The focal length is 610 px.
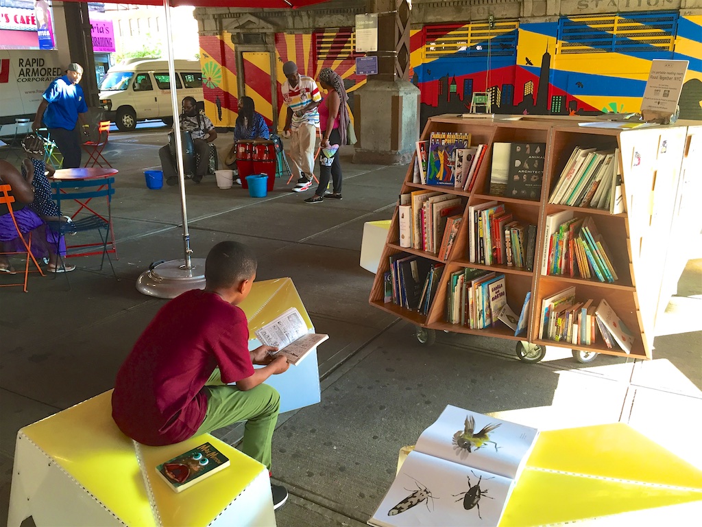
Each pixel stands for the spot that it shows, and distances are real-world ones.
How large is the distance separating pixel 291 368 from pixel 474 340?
1.62 meters

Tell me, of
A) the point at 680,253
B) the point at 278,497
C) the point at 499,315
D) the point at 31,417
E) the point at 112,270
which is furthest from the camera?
the point at 112,270

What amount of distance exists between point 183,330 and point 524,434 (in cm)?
131

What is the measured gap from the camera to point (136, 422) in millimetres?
2242

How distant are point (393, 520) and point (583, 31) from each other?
1325 cm

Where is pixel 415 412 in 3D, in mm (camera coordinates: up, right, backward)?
(-854, 367, -3473)

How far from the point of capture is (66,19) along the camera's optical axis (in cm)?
1446

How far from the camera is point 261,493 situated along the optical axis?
213 cm

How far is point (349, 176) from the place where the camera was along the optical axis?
10.9 meters

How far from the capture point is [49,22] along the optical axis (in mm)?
20594

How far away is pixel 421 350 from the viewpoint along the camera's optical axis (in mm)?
4254

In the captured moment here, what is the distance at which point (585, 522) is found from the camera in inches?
72.1

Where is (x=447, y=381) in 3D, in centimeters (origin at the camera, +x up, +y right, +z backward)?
(-74, 61, -381)

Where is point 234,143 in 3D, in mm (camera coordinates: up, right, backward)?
(1941, -1885, -9836)

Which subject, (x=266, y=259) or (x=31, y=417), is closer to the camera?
(x=31, y=417)

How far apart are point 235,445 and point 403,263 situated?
1.85 meters

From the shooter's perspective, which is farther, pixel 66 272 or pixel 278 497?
pixel 66 272

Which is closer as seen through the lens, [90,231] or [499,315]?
[499,315]

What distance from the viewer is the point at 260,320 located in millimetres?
3418

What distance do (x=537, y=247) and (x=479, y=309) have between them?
578 millimetres

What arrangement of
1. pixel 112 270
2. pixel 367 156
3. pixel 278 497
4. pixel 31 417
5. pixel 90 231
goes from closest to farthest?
pixel 278 497 < pixel 31 417 < pixel 112 270 < pixel 90 231 < pixel 367 156

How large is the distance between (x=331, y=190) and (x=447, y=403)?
638 centimetres

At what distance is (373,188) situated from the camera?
980cm
